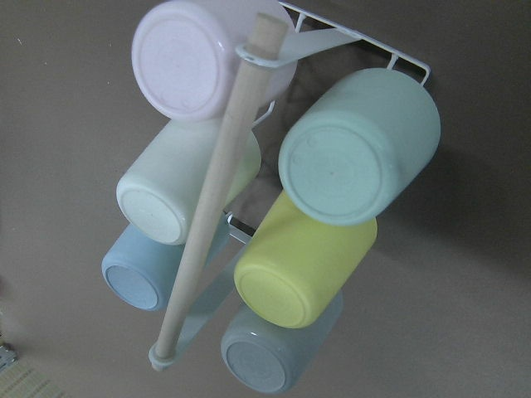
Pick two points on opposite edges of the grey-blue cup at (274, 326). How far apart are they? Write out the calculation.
Real size ≈ 5.9 cm
Opposite edges: (243, 305), (315, 353)
Apparent size = √((315 - 243)² + (353 - 305)²) = 87 px
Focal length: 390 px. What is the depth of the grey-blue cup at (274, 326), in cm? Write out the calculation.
Depth = focal length · real size / apparent size = 390 · 5.9 / 87 = 26.4 cm
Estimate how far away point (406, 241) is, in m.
0.349
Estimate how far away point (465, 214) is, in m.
0.316
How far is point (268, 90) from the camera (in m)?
0.200
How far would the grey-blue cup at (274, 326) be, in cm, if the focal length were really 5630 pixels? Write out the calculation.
Depth = focal length · real size / apparent size = 5630 · 5.9 / 87 = 381.8 cm
